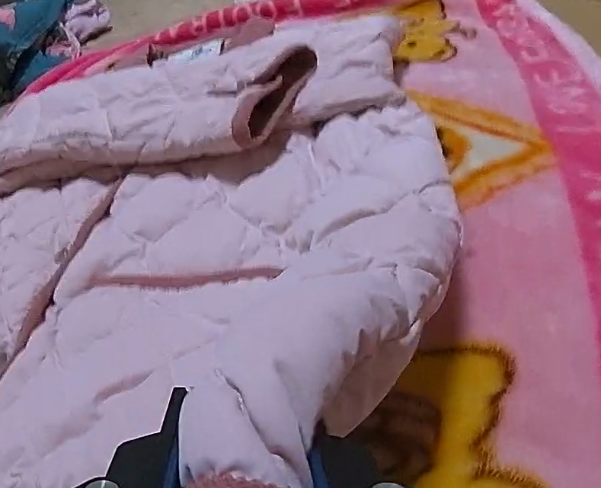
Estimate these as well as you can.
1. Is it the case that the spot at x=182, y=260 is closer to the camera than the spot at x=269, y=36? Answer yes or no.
Yes
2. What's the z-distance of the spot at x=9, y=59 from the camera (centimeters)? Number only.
85.0
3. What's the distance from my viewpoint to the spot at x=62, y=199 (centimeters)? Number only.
39.1
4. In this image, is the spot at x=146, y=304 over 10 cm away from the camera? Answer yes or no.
Yes
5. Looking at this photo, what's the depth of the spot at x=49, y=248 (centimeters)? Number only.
32.9
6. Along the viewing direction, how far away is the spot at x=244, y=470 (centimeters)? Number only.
8.5
